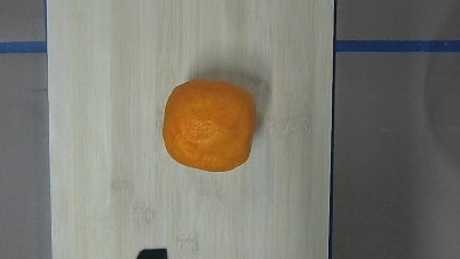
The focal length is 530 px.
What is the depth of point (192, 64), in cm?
45.3
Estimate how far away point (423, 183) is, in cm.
47.3
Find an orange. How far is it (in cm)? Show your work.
Pixel: (208, 123)
Edge pixels: (163, 118), (253, 131)
Size in the image = √((253 − 163)² + (131 − 118)²) = 91 px
True size ≈ 6.8 cm
Distance = focal length × true size ÷ size in the image = 530 × 6.8 ÷ 91 = 39.6 cm
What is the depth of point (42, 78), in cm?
46.3
